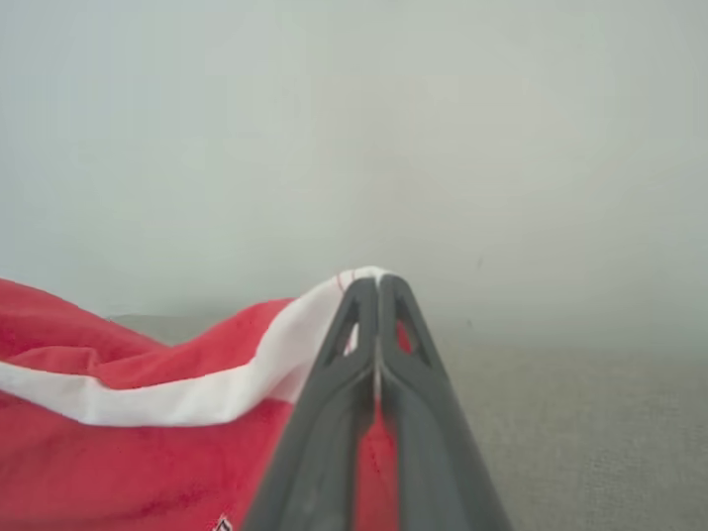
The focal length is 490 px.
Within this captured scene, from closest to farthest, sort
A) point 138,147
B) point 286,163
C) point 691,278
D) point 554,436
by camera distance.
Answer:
point 554,436 → point 691,278 → point 286,163 → point 138,147

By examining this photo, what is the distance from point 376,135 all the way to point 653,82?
25.3 centimetres

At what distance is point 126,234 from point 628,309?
706 millimetres

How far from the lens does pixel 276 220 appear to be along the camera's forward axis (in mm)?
625

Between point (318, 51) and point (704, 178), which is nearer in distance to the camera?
point (704, 178)

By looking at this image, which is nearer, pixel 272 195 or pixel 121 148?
pixel 272 195

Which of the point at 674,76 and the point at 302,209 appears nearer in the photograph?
the point at 674,76

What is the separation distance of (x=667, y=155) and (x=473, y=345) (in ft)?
0.985

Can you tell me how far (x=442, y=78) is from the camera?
442 millimetres

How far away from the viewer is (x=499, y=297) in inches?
21.01

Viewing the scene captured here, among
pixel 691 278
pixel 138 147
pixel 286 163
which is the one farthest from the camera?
pixel 138 147

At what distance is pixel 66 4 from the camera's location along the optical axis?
0.594 metres

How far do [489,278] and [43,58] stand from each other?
2.078ft

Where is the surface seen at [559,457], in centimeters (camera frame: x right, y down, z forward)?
(15.0, 14.0, 33.6)

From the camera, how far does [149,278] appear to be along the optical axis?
81.4 cm

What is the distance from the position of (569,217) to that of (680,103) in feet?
0.431

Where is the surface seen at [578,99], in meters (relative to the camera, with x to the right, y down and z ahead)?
(0.190, -0.141, 0.398)

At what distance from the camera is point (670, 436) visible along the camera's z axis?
32.6cm

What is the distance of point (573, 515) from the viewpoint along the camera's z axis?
294 millimetres

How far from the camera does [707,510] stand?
0.271 m

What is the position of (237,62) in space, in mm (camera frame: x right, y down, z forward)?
(-124, -217, 533)

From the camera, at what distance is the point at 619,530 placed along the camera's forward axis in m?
0.277

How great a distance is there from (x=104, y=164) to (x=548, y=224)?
0.604 metres
